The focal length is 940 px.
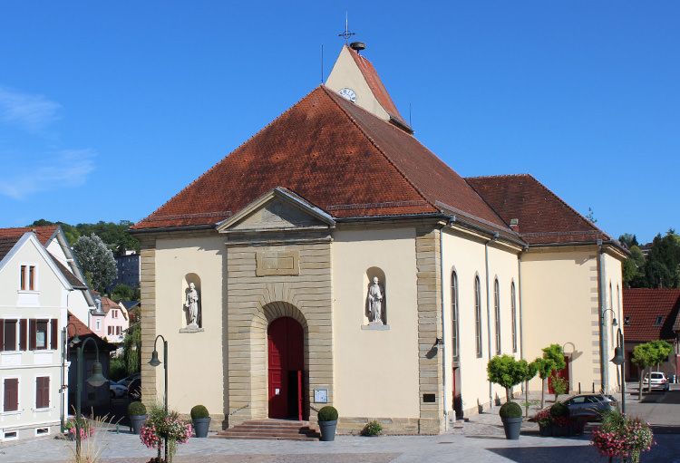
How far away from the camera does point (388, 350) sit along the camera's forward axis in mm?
33781

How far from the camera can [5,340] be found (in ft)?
122

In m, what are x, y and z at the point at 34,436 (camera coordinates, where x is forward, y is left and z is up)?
(37.75, 12.34, -8.26)

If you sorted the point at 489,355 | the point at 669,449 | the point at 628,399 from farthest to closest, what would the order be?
the point at 628,399 > the point at 489,355 > the point at 669,449

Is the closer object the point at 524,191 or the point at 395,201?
the point at 395,201

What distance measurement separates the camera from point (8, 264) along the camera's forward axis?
37656 millimetres

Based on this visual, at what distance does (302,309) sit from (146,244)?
303 inches

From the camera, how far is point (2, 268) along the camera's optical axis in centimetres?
3728

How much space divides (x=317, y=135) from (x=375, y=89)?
39.3 feet

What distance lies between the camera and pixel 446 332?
3428 centimetres

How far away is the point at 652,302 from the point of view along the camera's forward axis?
67.7 meters

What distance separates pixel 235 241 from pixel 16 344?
1002cm

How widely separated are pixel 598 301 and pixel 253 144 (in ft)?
63.5

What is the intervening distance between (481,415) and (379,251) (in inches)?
344

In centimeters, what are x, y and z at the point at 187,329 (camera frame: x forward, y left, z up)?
(3688, 602, -386)

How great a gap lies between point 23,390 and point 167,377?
6391 millimetres

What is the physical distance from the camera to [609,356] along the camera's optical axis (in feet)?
156

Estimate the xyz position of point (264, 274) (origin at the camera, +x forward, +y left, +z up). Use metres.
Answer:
(35.56, 2.88, -1.62)

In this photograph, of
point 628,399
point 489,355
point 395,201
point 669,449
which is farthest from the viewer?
point 628,399

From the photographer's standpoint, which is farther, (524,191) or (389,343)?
(524,191)

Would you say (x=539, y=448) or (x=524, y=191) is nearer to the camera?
(x=539, y=448)

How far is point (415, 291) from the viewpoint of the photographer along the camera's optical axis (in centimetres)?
3369

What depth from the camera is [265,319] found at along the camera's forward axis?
36.1m
